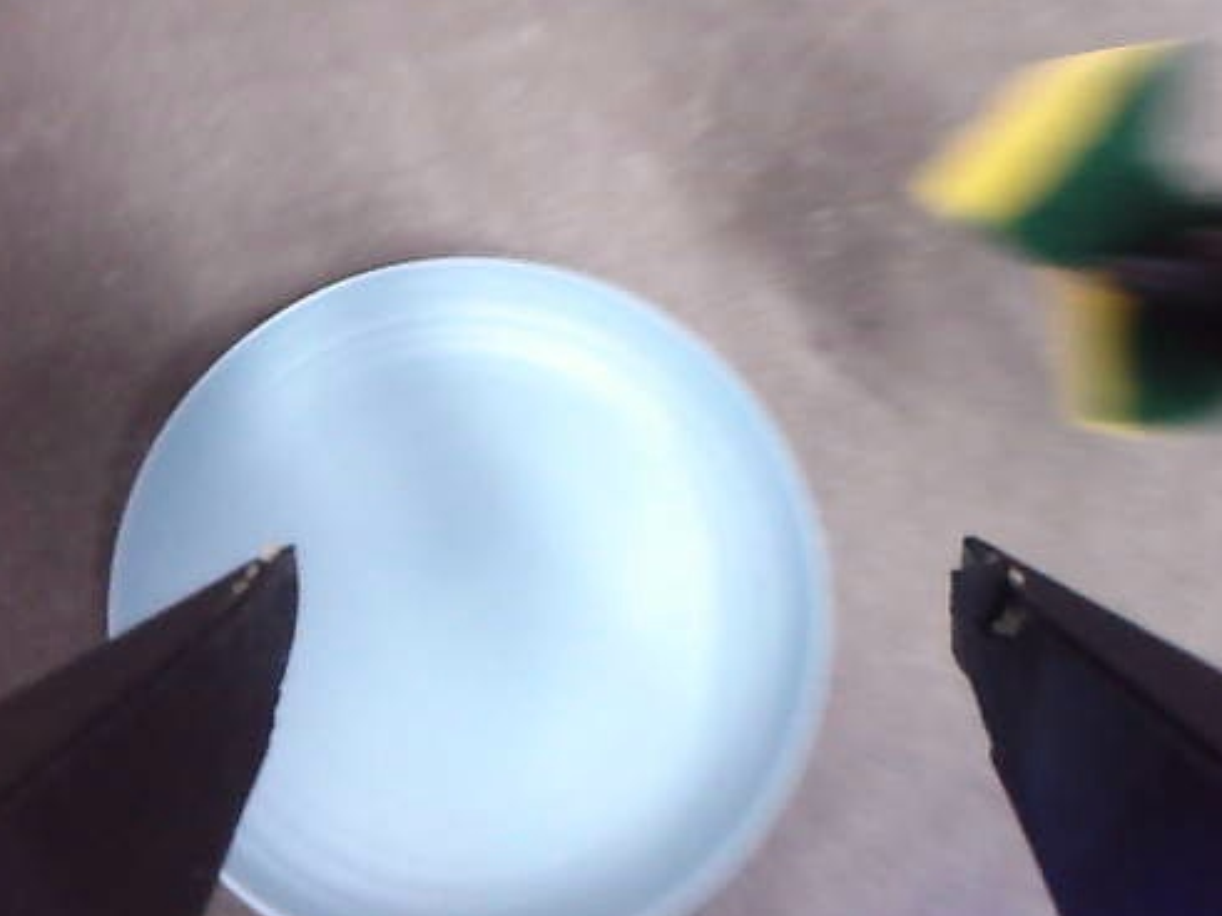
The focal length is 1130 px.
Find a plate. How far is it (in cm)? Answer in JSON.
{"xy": [561, 668], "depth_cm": 33.3}
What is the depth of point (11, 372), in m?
0.322
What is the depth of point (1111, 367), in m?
0.266
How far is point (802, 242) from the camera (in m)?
0.427
